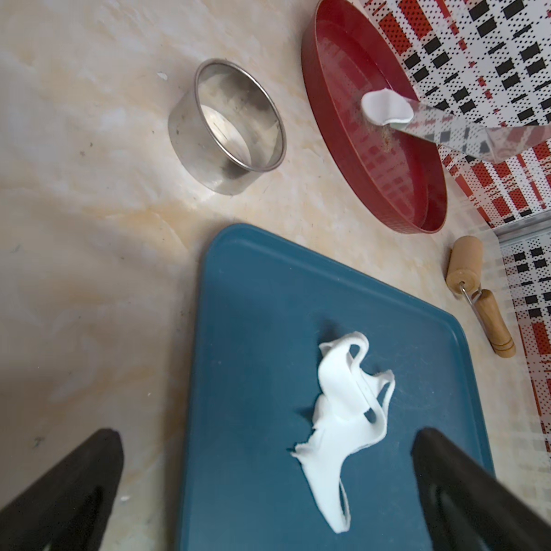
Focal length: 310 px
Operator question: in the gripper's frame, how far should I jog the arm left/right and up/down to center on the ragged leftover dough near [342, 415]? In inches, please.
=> right 2 in, then down 3 in
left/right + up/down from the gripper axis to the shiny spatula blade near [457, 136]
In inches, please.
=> right 9 in, then up 2 in
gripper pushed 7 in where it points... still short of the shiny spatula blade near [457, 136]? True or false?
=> true
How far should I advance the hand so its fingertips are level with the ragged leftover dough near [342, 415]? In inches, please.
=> 3 in
